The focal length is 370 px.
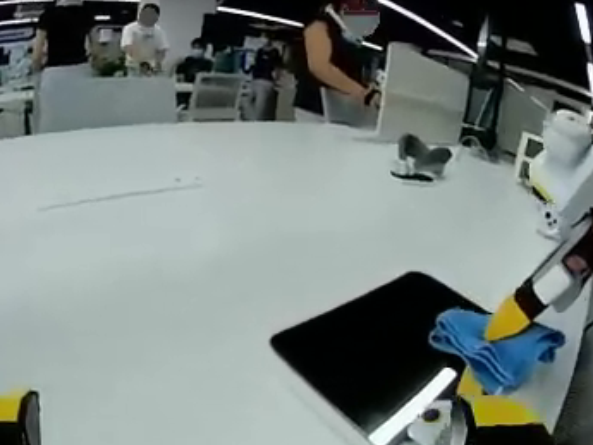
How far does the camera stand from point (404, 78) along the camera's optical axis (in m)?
1.278

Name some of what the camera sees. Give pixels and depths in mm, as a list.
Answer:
- table (107,292): 305 mm

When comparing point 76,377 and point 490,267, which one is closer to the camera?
point 76,377

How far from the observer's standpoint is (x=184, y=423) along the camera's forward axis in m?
0.196

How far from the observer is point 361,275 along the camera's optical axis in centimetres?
40.7

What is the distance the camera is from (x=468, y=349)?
28.3 centimetres

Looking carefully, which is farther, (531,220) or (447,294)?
(531,220)

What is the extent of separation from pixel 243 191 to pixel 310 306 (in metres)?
0.329

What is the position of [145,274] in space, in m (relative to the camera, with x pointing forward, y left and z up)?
(0.345, 0.153, -0.051)

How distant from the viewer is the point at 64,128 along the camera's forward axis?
3.253 ft

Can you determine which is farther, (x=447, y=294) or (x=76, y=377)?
(x=447, y=294)

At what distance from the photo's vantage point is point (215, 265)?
15.05 inches

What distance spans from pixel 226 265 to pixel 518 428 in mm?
340

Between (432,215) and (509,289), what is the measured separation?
9.92 inches

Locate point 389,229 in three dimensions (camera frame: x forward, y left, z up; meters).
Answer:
(0.552, -0.144, -0.009)

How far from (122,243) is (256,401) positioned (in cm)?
27.0

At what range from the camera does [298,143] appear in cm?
109.1

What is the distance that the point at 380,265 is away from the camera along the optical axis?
435 millimetres
